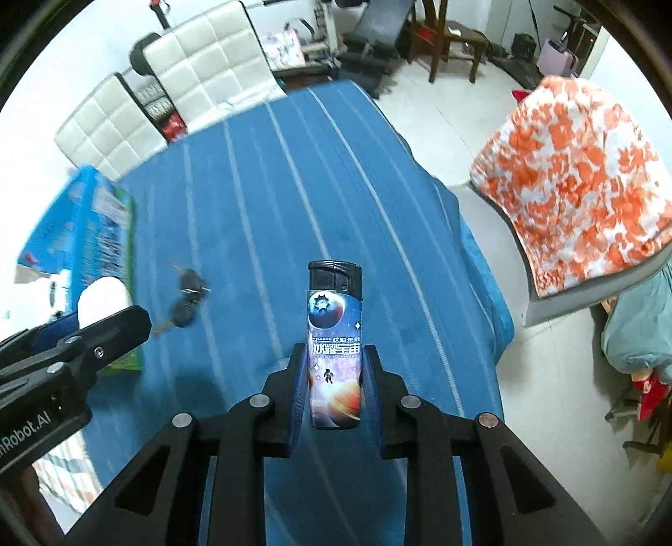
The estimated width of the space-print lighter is 2.4 centimeters.
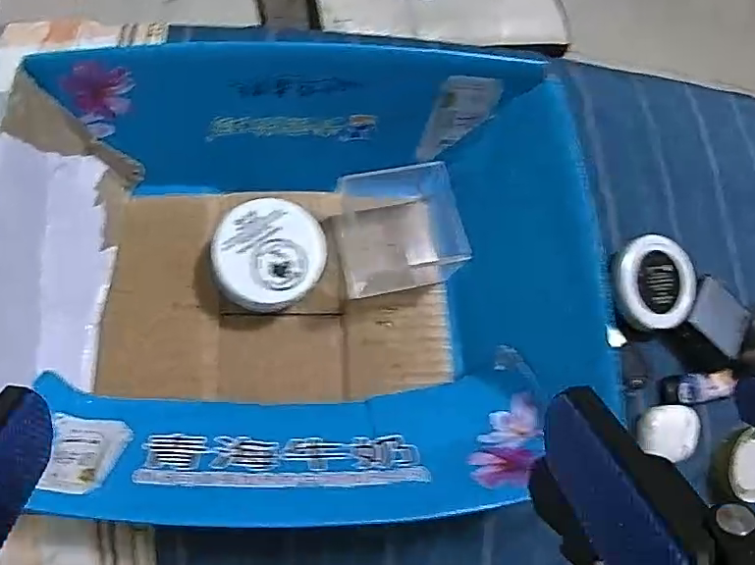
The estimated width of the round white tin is 7.2 centimeters.
